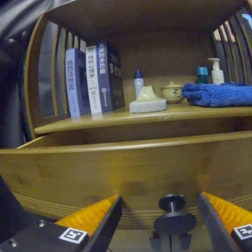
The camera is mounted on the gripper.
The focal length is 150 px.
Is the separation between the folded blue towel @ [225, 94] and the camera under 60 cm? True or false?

True.

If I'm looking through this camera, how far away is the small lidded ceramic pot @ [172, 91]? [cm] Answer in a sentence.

The distance from the camera to the small lidded ceramic pot @ [172, 91] is 44.6 cm.

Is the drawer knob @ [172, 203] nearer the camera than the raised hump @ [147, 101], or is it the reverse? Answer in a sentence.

Measured from the camera, the closer of the drawer knob @ [172, 203] and the raised hump @ [147, 101] is the drawer knob.

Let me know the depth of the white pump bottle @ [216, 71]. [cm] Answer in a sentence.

From the viewpoint of this photo, the white pump bottle @ [216, 71] is 43.7 cm away.

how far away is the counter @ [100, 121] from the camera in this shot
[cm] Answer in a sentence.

The counter @ [100, 121] has a depth from the camera of 26.2 cm.

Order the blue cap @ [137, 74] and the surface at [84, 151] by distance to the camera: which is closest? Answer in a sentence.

Looking at the blue cap @ [137, 74] and the surface at [84, 151], the camera sits closer to the surface at [84, 151].

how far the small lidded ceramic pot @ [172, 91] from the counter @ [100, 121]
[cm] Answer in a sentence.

The 3D distance between the small lidded ceramic pot @ [172, 91] and the counter @ [100, 121] comes to 28.5 cm.

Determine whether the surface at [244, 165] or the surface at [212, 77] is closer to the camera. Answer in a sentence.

Of the surface at [212, 77] and the surface at [244, 165], the one nearer the lens is the surface at [244, 165].

